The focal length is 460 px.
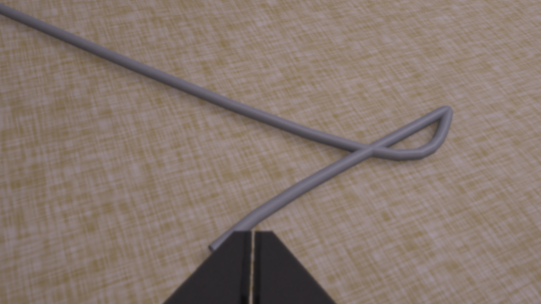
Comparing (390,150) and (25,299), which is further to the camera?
(390,150)

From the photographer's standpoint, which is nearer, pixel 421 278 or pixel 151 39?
pixel 421 278

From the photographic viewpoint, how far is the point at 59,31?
9.14 inches

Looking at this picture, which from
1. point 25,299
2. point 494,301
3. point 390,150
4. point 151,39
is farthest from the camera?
point 151,39

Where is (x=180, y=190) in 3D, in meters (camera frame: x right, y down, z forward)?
(-0.038, 0.016, 0.192)

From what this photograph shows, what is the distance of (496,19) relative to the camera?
300 mm

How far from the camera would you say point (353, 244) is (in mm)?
187

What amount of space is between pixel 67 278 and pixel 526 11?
319mm

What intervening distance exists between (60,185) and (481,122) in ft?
0.676

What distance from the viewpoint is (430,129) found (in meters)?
0.232

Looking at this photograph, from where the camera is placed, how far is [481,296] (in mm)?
181

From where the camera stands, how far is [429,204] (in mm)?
204

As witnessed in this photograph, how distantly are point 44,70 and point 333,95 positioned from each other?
14.5cm

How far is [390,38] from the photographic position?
10.77 inches

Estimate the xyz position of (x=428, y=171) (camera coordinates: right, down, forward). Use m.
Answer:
(0.074, 0.009, 0.216)

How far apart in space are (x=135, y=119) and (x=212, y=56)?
0.058m

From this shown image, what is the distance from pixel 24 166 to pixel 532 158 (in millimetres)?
237

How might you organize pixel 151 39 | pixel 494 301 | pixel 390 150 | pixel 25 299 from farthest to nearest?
pixel 151 39 > pixel 390 150 > pixel 494 301 > pixel 25 299

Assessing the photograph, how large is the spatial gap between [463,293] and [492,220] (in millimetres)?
41

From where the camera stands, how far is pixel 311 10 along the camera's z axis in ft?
0.919

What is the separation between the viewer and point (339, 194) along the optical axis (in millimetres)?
201

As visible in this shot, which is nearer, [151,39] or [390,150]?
[390,150]

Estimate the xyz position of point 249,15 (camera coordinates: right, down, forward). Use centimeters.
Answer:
(-1.2, -8.1, 26.9)
